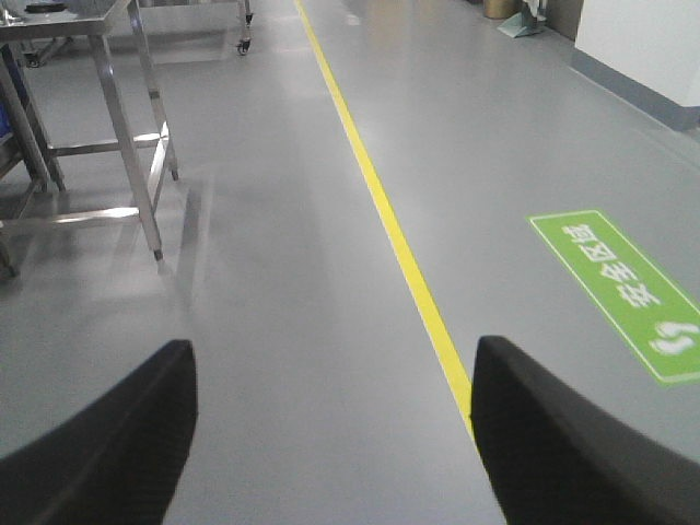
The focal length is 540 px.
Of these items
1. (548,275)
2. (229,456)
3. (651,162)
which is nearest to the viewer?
(229,456)

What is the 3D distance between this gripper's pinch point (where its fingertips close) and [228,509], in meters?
1.14

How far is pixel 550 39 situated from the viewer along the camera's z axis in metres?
3.72

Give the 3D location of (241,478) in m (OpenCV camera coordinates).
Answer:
(-0.204, 0.511, 1.160)

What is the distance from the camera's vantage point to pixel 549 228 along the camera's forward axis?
1893mm

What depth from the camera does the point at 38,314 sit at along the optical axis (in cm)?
161.6

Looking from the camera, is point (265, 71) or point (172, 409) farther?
point (265, 71)

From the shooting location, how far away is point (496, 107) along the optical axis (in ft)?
9.15

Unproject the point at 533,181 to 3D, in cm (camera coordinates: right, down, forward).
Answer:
(78.1, -23.1, 216.2)

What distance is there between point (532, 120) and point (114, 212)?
1.95m

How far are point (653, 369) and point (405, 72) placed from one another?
93.61 inches

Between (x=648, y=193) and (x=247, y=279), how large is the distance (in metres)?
1.53

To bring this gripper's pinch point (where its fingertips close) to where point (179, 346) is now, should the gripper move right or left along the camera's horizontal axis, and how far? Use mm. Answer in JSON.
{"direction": "left", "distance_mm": 32}

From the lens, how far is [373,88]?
10.157 feet

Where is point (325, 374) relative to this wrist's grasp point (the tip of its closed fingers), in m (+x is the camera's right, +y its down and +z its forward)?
(-0.030, 0.318, 1.267)

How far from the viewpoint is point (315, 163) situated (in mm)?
2355

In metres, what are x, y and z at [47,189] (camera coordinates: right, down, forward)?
(-1.185, -0.202, 2.232)

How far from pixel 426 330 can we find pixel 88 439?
1.47 m

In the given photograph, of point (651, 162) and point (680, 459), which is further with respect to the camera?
point (651, 162)

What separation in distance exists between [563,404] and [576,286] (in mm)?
1695

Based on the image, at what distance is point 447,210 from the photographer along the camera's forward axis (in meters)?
2.01

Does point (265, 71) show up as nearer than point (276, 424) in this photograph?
No

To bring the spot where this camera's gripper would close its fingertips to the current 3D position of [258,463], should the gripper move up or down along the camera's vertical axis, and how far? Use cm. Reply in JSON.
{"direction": "down", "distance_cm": 46.1}

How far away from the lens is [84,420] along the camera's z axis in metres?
0.08

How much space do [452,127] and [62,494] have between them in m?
2.68

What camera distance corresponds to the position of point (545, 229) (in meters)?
1.89

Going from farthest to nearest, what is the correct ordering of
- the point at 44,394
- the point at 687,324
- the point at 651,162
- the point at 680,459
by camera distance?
the point at 651,162 > the point at 687,324 > the point at 44,394 > the point at 680,459
